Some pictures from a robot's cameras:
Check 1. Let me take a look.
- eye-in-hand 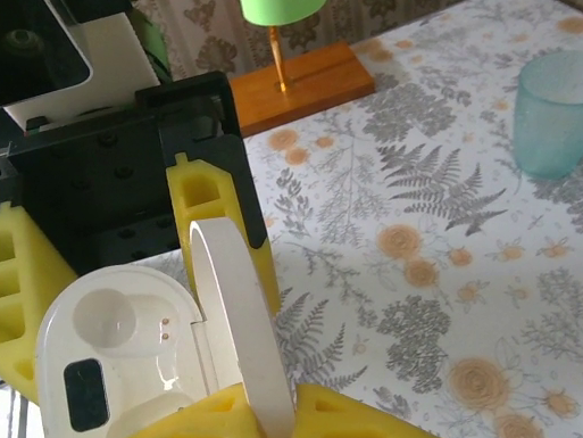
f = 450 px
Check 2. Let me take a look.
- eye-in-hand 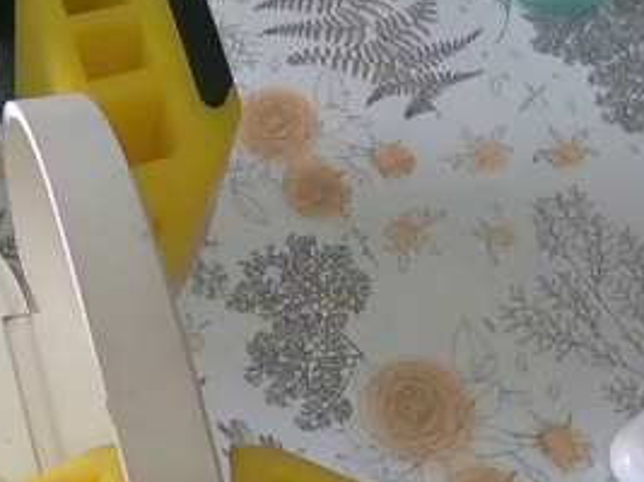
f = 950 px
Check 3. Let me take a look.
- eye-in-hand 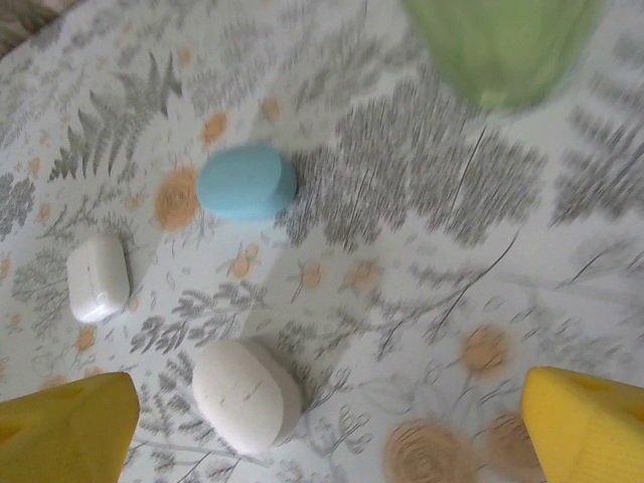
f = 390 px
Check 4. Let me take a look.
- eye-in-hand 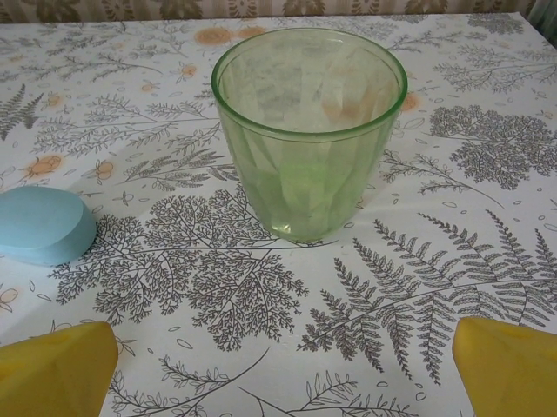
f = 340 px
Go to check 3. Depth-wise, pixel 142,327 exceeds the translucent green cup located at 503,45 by 11.6 centimetres.
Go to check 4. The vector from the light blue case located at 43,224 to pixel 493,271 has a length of 24.6 centimetres.
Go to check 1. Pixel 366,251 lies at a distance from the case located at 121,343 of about 34.7 centimetres.
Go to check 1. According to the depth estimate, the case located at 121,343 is 10.7 centimetres from the camera.
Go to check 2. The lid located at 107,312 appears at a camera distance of 7.9 centimetres.
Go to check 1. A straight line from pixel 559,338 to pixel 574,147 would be 17.2 centimetres long.
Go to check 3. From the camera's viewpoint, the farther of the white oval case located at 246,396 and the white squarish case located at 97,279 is the white squarish case.
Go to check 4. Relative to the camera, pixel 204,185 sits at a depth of 22.8 centimetres.
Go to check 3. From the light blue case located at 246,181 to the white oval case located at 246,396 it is 11.1 centimetres.
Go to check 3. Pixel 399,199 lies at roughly 20.5 centimetres from the camera.
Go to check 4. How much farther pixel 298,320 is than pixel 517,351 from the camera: 10.2 centimetres.
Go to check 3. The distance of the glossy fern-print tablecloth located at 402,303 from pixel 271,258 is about 8.1 centimetres.
